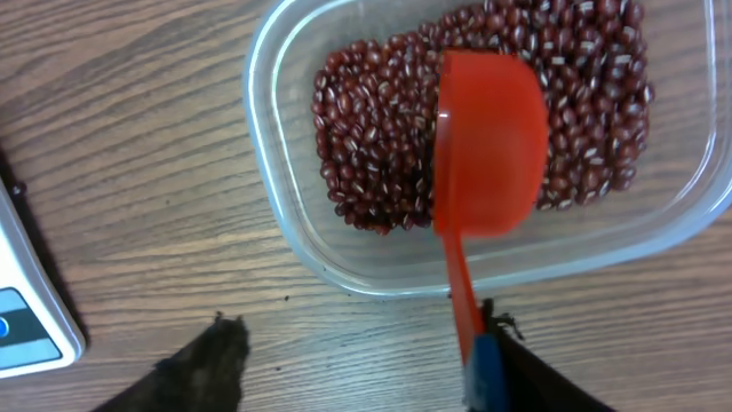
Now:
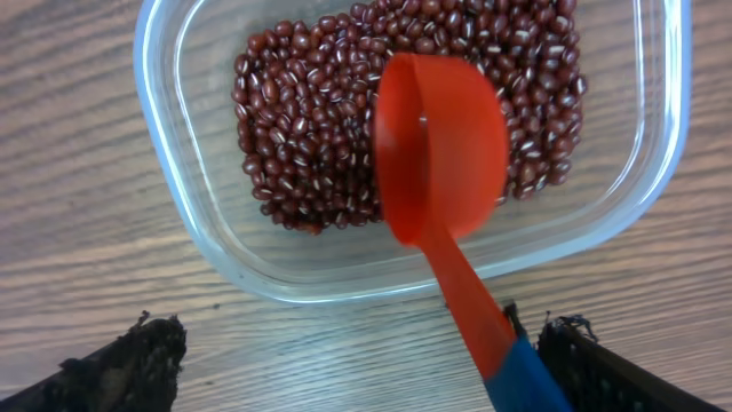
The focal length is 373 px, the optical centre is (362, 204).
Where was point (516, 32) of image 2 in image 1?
[581, 44]
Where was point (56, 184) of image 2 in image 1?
[155, 186]
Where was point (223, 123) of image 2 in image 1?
[303, 130]
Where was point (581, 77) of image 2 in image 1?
[648, 85]
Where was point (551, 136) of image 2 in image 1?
[616, 143]
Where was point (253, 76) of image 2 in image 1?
[330, 89]
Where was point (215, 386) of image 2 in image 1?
[283, 371]
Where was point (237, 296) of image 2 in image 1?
[305, 290]
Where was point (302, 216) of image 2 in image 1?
[372, 218]
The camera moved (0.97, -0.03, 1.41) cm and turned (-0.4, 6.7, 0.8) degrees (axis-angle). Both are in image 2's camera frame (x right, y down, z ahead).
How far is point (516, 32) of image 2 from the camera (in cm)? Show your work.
In image 1: (581, 44)
Lens distortion: small
Without the rotation = (581, 44) rotated by (0.4, -6.7, -0.8) degrees = (524, 48)
Shift in y = 48 − 32 = 16 px
Pixels from centre = 48 − 204 = -156 px
Depth = (focal length × move down − pixels from centre × move ahead) ÷ shift = (373 × (-0.03) − (-156) × 1.41) ÷ 16 = (-11.19 − (-219.96)) ÷ 16 = 208.77 ÷ 16 = 13.0 cm
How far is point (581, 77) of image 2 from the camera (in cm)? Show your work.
In image 1: (648, 85)
Lens distortion: small
Without the rotation = (648, 85) rotated by (0.4, -6.7, -0.8) degrees = (583, 88)
Shift in y = 88 − 77 = 11 px
Pixels from centre = 88 − 204 = -116 px
Depth = (focal length × move down − pixels from centre × move ahead) ÷ shift = (373 × (-0.03) − (-116) × 1.41) ÷ 11 = (-11.19 − (-163.56)) ÷ 11 = 152.37 ÷ 11 = 13.9 cm
